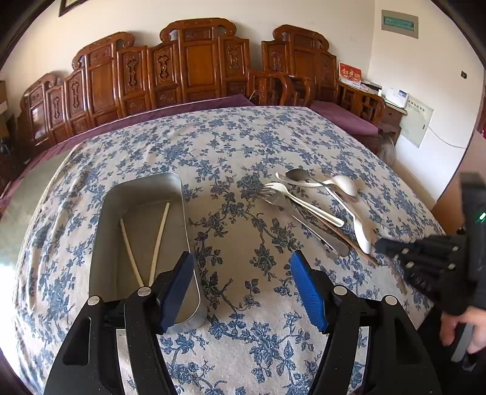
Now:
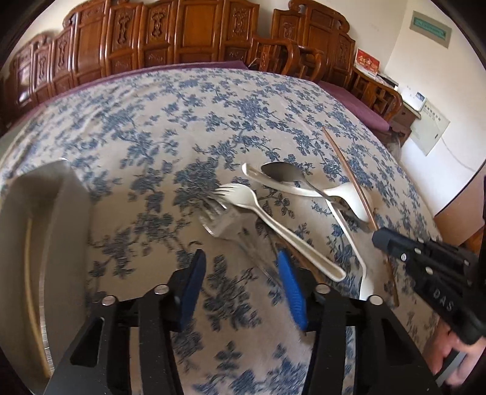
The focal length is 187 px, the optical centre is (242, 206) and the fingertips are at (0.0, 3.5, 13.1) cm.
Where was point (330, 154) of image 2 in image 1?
[325, 162]
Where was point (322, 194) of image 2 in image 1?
[322, 184]
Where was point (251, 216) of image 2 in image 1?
[286, 198]
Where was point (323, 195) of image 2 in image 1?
[323, 184]
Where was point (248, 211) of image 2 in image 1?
[284, 195]
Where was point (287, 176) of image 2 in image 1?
[300, 177]
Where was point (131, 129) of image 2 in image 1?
[192, 159]
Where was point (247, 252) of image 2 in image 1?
[289, 213]
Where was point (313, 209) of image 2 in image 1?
[318, 193]
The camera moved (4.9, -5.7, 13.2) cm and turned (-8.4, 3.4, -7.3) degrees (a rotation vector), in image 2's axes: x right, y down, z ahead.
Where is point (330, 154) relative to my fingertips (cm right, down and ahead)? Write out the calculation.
In image 1: (325, 162)
Lens distortion: large, but it has little effect on this depth
Without the rotation = (325, 162) rotated by (8.4, -3.4, 7.3) degrees = (322, 144)
Disparity in y = 144 - 154 = -10 px
Pixels from centre = 144 - 206 = -62 px
Depth = (focal length · move down - pixels from centre · move ahead) / disparity = (187 · (-5.7) - (-62) · 13.2) / (-10) = (-1065.9 - (-818.4)) / (-10) = -247.5 / (-10) = 24.8 cm
Right of the camera ≈ 13.1 cm
Down from the camera ≈ -7.7 cm
Offset = (right, down, depth) - fingertips = (13.1, -7.7, 24.8) - (0.0, 3.5, 13.1) = (13.1, -11.2, 11.7) cm
Between the fingers? no
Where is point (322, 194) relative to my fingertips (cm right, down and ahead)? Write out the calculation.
In image 1: (322, 184)
Lens distortion: small
Without the rotation = (322, 184) rotated by (8.4, -3.4, 7.3) degrees = (315, 166)
Disparity in y = 166 - 194 = -28 px
Pixels from centre = 166 - 206 = -40 px
Depth = (focal length · move down - pixels from centre · move ahead) / disparity = (187 · (-5.7) - (-40) · 13.2) / (-28) = (-1065.9 - (-528)) / (-28) = -537.9 / (-28) = 19.2 cm
Right of the camera ≈ 8.8 cm
Down from the camera ≈ -1.3 cm
Offset = (right, down, depth) - fingertips = (8.8, -1.3, 19.2) - (0.0, 3.5, 13.1) = (8.8, -4.8, 6.1) cm
Between the fingers? no
